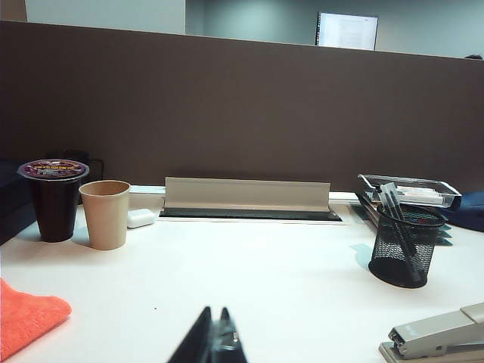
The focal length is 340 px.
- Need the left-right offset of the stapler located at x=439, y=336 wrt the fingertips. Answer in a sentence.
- Taken left-right from the claw, the stapler located at x=439, y=336 is located 198 millimetres right.
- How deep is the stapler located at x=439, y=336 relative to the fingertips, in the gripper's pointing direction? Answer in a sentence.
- Depth-wise, along the approach, the stapler located at x=439, y=336 lies in front of the fingers by 164 millimetres.
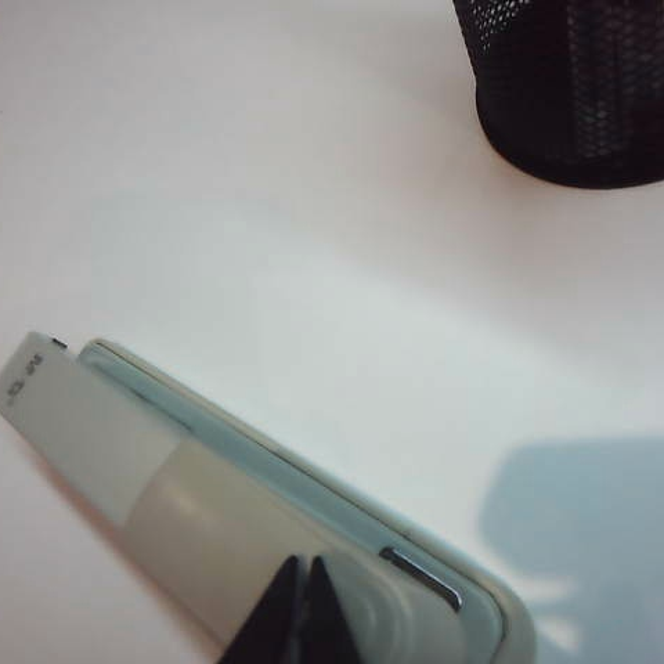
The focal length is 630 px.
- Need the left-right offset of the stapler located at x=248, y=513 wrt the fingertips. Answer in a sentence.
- Taken left-right from the claw, the stapler located at x=248, y=513 is located 13 millimetres left.
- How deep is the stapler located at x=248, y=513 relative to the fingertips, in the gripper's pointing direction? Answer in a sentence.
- Depth-wise, along the approach, the stapler located at x=248, y=513 lies in front of the fingers by 20 millimetres.
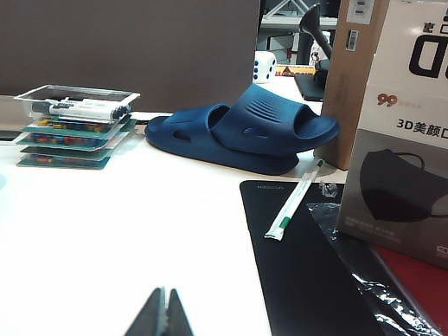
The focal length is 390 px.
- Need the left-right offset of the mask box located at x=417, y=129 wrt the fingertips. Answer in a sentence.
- Taken left-right from the claw, the mask box located at x=417, y=129 is located 201 millimetres right.
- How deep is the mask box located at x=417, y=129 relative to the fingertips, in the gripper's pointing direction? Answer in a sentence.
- Depth-wise, along the approach, the mask box located at x=417, y=129 lies in front of the fingers by 259 millimetres.
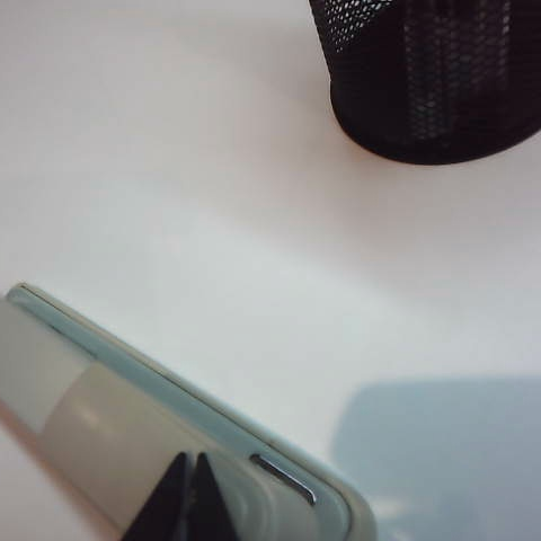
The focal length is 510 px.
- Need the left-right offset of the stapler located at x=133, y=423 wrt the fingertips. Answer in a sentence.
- Taken left-right from the claw, the stapler located at x=133, y=423 is located 16 millimetres left.
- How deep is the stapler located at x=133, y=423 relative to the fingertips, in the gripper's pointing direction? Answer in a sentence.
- Depth-wise, along the approach, the stapler located at x=133, y=423 lies in front of the fingers by 19 millimetres.
